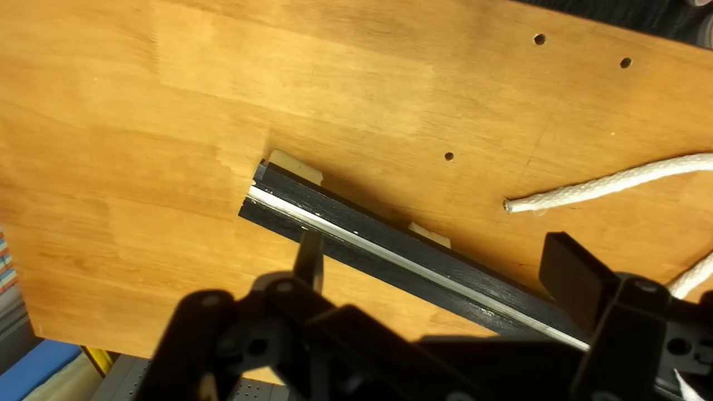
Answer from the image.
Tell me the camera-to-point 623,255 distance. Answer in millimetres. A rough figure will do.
approximately 474 mm
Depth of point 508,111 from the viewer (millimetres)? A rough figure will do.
approximately 398 mm
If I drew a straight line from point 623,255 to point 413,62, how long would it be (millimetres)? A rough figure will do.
approximately 333 mm
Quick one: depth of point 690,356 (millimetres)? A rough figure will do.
approximately 113 mm
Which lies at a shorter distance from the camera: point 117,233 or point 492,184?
point 492,184
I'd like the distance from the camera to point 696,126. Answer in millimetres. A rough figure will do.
approximately 391 mm
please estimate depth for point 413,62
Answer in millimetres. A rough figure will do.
approximately 382 mm
